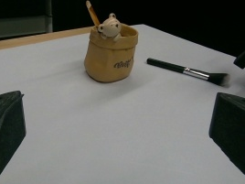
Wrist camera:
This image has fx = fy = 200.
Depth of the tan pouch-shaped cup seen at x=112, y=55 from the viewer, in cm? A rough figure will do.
That's 30cm.

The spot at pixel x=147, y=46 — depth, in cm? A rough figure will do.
Close to 50cm.

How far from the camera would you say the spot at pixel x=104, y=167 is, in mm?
Depth: 199mm.

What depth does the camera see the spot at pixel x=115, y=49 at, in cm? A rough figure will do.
Close to 30cm.

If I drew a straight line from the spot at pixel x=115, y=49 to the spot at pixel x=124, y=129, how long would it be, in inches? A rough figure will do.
5in

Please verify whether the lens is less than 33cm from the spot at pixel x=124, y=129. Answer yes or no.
yes

